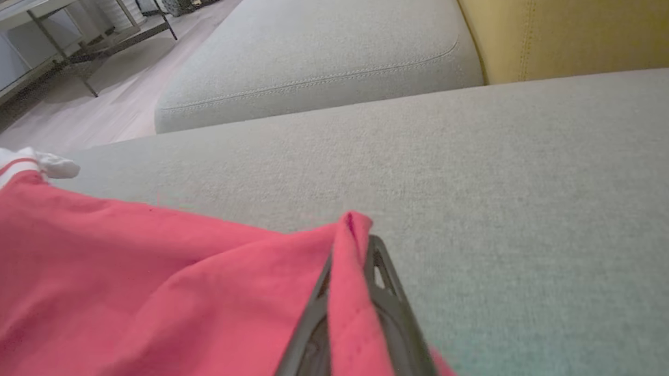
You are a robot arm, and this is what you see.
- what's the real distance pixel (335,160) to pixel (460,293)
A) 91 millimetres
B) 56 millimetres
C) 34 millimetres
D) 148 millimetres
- D
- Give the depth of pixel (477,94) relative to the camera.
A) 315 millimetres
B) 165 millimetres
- A
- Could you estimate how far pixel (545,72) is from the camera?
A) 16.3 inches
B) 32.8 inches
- A
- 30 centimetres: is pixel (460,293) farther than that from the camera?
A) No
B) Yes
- A
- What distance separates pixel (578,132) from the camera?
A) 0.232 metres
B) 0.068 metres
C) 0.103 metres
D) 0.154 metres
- A
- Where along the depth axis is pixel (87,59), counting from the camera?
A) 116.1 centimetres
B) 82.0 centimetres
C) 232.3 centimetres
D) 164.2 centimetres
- C
